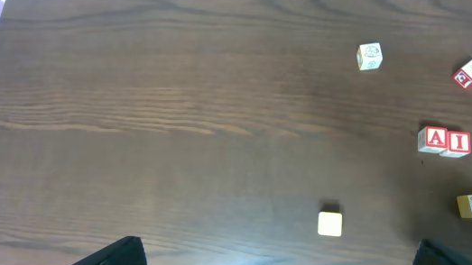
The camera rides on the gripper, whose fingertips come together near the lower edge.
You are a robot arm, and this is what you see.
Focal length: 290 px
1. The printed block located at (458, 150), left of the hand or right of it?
Right
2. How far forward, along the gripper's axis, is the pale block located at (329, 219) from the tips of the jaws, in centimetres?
Approx. 24.1 centimetres
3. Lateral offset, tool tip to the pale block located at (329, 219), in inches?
2.8 inches right
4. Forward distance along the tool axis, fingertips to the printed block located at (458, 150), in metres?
Approx. 0.287 metres
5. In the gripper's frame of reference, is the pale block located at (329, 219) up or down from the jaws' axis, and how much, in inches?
7.3 inches down
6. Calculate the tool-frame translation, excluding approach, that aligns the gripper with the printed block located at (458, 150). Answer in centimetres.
24.8 centimetres right; 10.5 centimetres down
